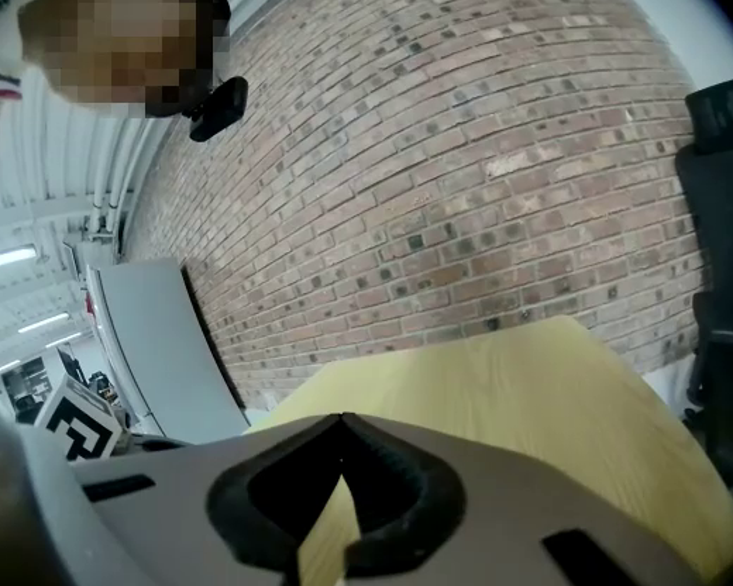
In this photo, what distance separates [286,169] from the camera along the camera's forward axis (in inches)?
28.14

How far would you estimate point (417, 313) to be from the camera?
667 mm

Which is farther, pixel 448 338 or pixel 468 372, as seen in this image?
pixel 448 338

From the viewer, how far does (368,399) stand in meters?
0.34

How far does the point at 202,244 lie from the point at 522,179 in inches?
57.56

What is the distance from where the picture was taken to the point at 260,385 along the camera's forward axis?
1079 millimetres

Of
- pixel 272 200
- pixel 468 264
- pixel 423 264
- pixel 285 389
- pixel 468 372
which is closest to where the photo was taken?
pixel 468 372

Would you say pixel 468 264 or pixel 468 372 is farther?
pixel 468 264

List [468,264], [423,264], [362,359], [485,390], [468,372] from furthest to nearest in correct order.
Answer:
[423,264]
[468,264]
[362,359]
[468,372]
[485,390]

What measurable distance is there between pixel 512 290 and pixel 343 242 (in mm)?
538

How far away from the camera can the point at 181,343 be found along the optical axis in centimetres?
96.7

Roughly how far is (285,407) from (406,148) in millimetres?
755

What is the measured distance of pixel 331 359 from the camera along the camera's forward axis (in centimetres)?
83.3

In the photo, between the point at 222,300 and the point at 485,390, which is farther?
the point at 222,300

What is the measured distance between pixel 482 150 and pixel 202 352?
65.04 inches

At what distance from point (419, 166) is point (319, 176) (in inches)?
13.20

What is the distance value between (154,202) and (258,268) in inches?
57.63

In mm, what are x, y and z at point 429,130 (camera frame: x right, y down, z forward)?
(189, -467, 530)

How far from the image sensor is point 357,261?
70.3cm

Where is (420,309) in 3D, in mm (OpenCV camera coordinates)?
(171, 50, 661)

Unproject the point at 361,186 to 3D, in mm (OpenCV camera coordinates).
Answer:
(-11, -337, 640)

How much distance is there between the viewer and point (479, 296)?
23.11 inches

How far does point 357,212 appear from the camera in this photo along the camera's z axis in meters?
0.66
